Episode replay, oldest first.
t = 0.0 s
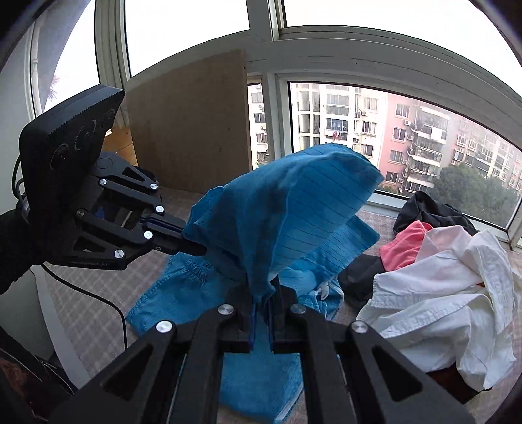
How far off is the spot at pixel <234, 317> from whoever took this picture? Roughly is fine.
75 millimetres from the camera.
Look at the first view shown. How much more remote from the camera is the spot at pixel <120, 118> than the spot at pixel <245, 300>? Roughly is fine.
568 millimetres, approximately.
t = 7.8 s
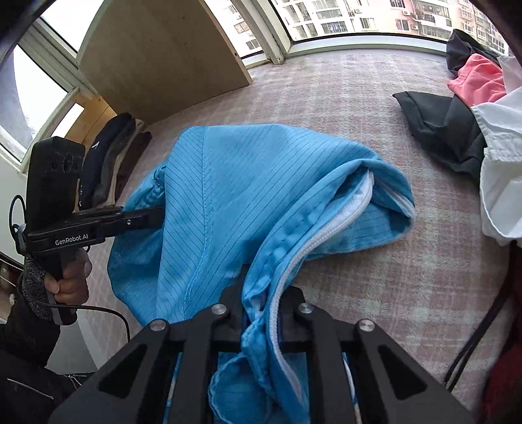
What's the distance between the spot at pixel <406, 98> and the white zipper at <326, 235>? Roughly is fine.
I get 217 millimetres.
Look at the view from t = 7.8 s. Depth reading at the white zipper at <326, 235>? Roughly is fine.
I'd estimate 94 millimetres.
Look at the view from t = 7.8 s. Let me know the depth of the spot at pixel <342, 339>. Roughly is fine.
65 millimetres from the camera.
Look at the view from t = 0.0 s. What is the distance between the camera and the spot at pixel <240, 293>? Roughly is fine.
Roughly 91 millimetres.
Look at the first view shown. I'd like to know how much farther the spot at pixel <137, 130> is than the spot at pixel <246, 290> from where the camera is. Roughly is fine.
Roughly 513 millimetres.
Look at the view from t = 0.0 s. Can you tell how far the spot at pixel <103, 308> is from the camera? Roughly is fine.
It's roughly 346 millimetres from the lens.
